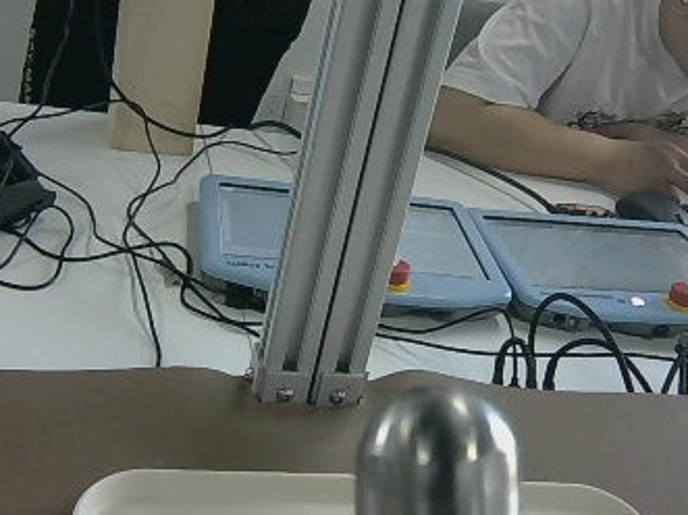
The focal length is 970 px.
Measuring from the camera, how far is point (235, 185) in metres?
1.026

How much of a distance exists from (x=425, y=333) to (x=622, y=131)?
0.687m

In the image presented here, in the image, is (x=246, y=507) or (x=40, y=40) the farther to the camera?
(x=40, y=40)

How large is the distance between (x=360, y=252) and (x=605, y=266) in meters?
0.566

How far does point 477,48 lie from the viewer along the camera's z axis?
131.0 cm

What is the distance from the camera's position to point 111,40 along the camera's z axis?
1.190m

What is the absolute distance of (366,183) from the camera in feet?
1.704

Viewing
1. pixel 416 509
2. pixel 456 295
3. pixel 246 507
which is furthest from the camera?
pixel 456 295

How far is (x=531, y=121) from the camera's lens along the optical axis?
1.283 m

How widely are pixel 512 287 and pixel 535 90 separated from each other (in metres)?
0.454

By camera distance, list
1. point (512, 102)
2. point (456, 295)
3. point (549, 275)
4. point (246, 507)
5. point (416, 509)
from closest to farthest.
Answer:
point (416, 509) → point (246, 507) → point (456, 295) → point (549, 275) → point (512, 102)

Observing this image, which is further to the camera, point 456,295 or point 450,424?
point 456,295

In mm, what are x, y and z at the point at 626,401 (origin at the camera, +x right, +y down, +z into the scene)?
(196, 100, 668)

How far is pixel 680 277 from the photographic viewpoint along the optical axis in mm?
1045

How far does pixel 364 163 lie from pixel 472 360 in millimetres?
387

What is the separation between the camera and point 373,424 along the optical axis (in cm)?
12.7

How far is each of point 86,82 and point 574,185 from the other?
65.5 centimetres

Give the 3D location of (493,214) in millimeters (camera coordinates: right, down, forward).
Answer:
(171, -49, 1098)

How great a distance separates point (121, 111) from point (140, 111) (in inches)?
1.28

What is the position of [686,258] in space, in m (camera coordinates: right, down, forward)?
(0.392, 0.001, 1.095)

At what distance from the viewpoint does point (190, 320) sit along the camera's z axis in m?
0.839

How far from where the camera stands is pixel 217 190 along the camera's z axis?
39.70 inches

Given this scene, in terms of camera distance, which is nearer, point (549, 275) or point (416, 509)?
point (416, 509)
